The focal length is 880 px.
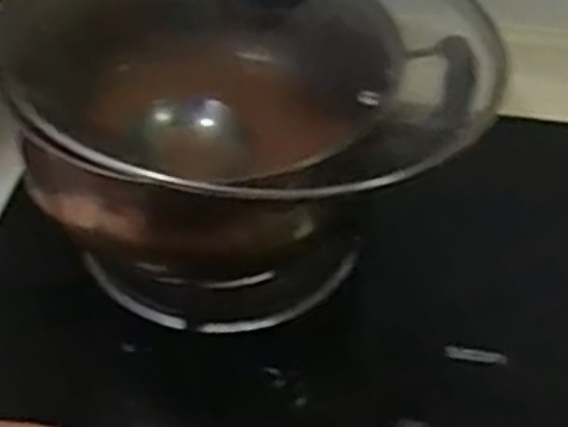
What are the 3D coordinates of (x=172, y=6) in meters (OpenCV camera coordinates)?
(-0.084, -0.157, 0.660)

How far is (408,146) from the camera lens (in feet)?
1.623

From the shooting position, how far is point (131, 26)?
66.6 centimetres

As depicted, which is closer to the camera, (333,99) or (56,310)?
(56,310)

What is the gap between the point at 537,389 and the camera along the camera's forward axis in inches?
29.04

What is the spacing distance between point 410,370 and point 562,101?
0.344m

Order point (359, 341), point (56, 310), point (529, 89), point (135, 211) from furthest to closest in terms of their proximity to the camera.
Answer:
point (529, 89) > point (359, 341) > point (56, 310) > point (135, 211)

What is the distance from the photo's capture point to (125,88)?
688mm

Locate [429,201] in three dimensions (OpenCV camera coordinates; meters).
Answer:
(0.111, -0.010, 0.678)

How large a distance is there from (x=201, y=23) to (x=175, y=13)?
0.021 metres

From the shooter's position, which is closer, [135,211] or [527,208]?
[135,211]

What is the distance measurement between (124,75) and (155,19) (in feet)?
0.168

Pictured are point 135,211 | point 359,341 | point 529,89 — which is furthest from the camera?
point 529,89

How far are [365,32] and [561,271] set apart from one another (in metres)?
0.245

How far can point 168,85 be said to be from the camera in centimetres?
69.0

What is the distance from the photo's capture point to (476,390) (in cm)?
73.9

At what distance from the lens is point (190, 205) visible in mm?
504

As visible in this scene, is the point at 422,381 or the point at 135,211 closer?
the point at 135,211

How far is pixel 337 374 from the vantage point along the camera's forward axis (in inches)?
27.88

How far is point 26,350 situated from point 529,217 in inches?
15.50

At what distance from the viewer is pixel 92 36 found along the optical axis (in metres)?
0.666

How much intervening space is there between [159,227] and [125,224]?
0.021 meters

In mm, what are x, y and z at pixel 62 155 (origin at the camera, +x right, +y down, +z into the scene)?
(-126, -33, 497)
